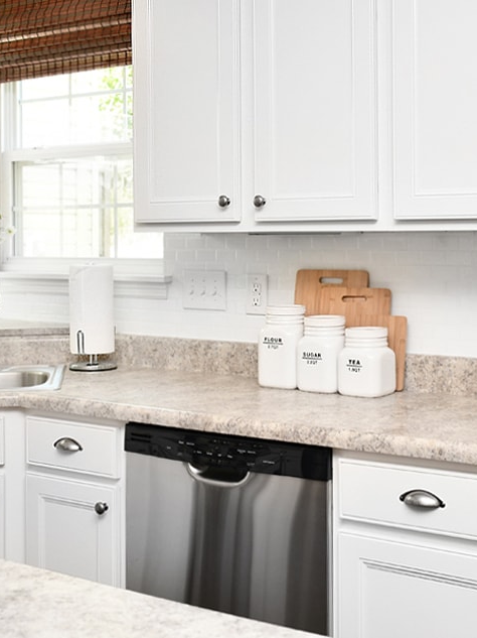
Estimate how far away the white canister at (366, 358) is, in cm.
252.9
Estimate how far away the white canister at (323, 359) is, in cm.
260.0
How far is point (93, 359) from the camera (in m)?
3.06
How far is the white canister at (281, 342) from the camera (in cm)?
268.2
